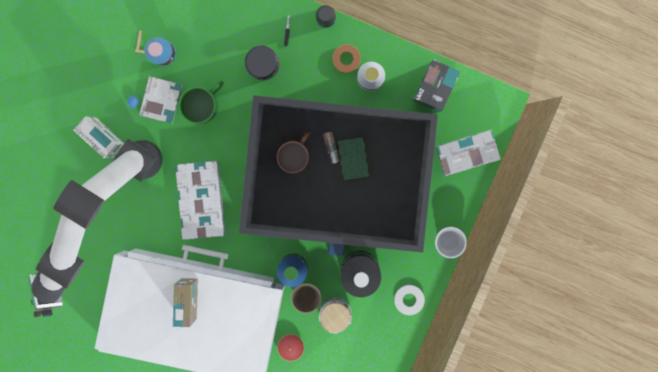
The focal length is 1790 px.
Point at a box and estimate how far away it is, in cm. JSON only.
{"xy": [467, 153], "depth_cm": 398.2}
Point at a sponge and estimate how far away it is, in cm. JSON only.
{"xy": [353, 158], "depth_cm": 403.4}
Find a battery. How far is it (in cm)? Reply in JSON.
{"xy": [330, 147], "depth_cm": 404.6}
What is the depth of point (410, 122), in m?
4.06
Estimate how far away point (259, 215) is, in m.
4.07
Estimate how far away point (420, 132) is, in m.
4.06
